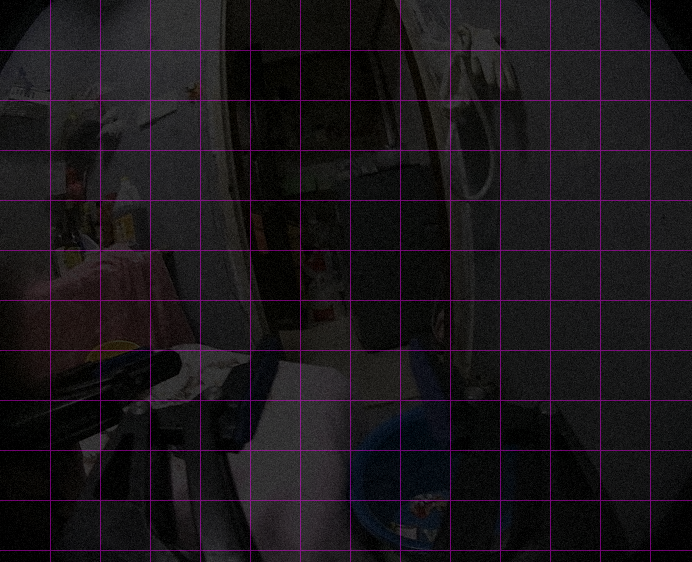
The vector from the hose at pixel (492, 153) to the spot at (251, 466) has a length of 85.0 cm.
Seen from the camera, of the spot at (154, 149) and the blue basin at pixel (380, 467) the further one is the spot at (154, 149).
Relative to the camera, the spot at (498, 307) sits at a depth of 79.2 cm.
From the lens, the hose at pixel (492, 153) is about 59.6 cm away.
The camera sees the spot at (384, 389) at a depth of 102.5 cm.
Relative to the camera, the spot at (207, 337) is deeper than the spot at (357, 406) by 40.2 cm.
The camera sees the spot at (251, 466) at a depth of 23.9 cm.
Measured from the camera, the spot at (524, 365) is 64.9 cm away.
